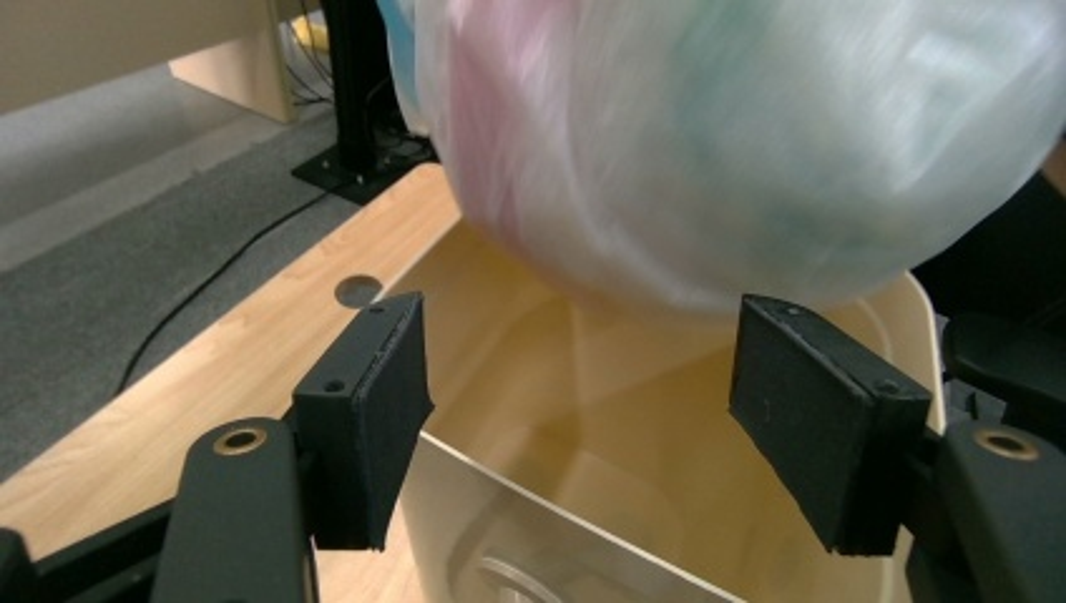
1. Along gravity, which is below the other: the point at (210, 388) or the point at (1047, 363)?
the point at (210, 388)
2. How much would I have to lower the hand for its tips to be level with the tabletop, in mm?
337 millimeters
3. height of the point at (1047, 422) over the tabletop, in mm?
89 millimeters
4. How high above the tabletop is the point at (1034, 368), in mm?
113 millimeters
